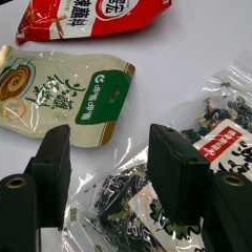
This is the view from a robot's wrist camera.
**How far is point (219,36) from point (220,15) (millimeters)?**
43 millimeters

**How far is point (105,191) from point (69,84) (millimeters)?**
135 millimeters

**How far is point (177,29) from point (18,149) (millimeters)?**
247 millimeters

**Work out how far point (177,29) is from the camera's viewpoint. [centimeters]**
Somewhere near 30.9 centimeters.

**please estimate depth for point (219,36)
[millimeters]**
The camera is 298 millimeters from point (219,36).

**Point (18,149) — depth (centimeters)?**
It's about 22.0 centimeters away.

